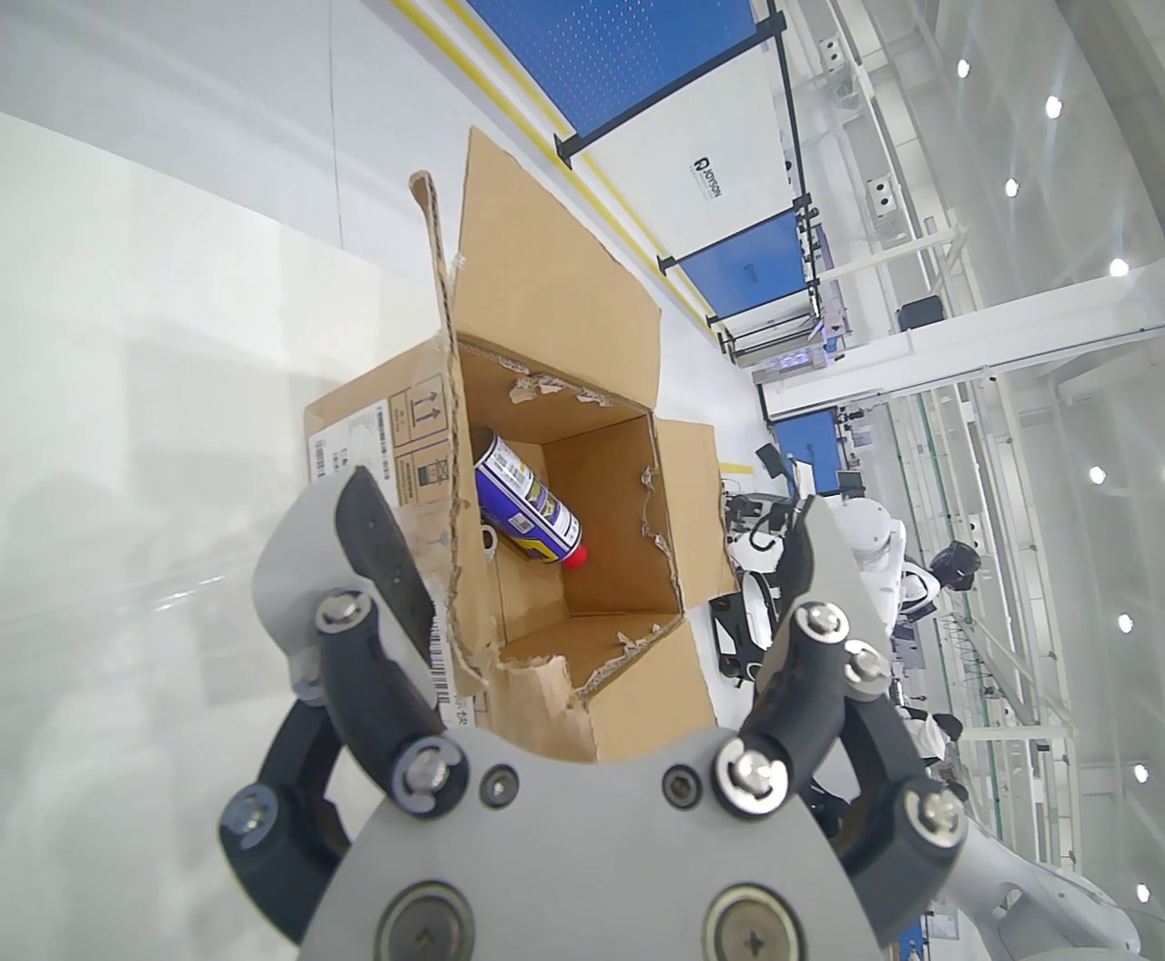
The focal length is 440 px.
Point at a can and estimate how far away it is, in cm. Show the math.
Pixel: (527, 501)
Endpoints: (494, 529), (542, 482)
Span in the image = sqrt((542 - 494)^2 + (529 - 482)^2) = 67 px
Physical span: about 6.7 cm
Distance = focal length * physical span / span in the image = 440 * 6.7 / 67 = 44.0 cm
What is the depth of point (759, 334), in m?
4.848
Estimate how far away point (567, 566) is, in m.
0.543
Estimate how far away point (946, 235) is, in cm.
446.8
